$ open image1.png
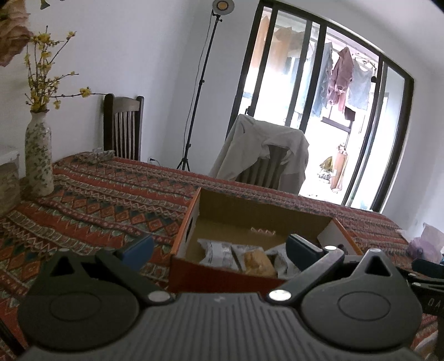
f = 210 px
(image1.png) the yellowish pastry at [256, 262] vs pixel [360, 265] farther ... yellowish pastry at [256, 262]
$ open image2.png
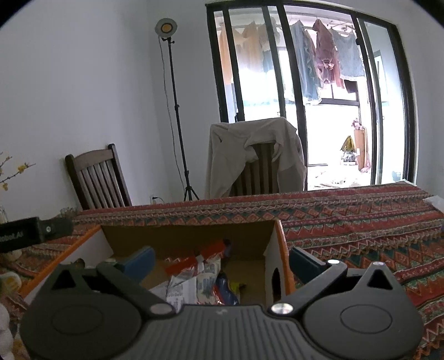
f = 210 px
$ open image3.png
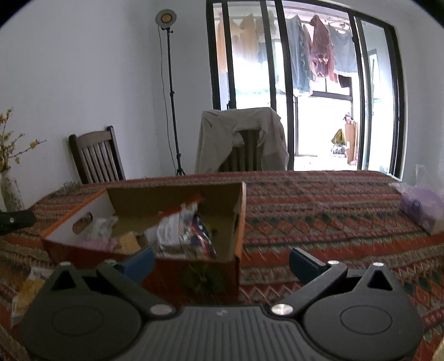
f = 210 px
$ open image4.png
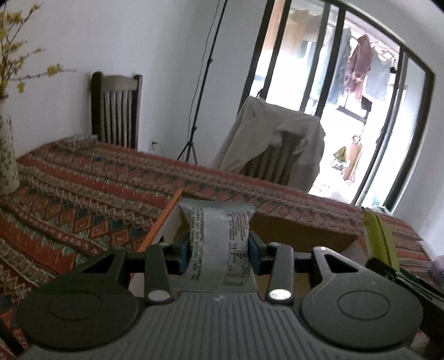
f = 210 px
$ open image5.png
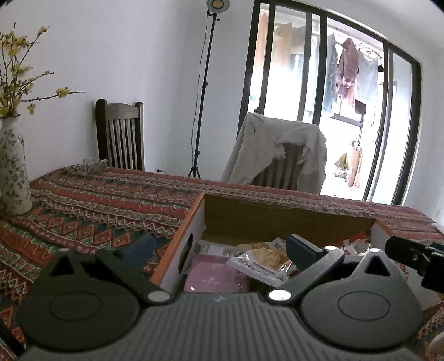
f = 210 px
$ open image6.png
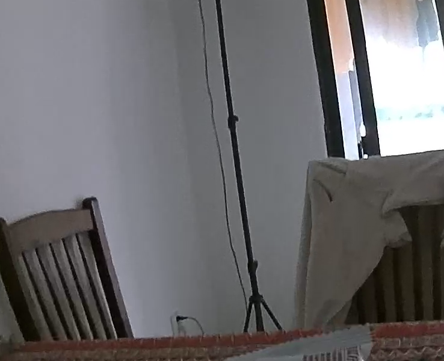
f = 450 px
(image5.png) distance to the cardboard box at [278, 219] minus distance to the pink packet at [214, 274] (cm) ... 13
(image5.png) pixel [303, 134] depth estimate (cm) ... 107
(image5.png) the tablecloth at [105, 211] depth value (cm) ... 36
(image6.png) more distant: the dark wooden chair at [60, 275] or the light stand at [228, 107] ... light stand
